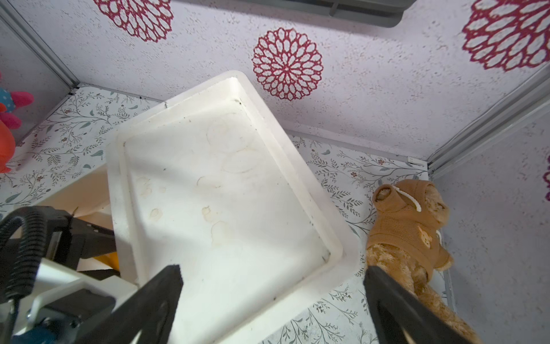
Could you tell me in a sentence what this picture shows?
A white tray sits on a leaf-patterned surface with a brown teddy to its right, seen past two dark gripper fingers.
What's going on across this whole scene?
A gripper camera looks down at a shallow white tray on a surface printed with grey leaves, enclosed by pale panels with red flower-like designs. A brown plush toy lies on the right, while a box holding dark and white items sits at the lower left. Part of a colourful pink and blue object shows at the left edge.
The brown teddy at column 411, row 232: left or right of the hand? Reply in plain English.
My answer: right.
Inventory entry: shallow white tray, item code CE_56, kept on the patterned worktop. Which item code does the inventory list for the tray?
CE_56
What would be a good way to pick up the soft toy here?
Close gently around its body and lift slowly, since it is soft and can squash.
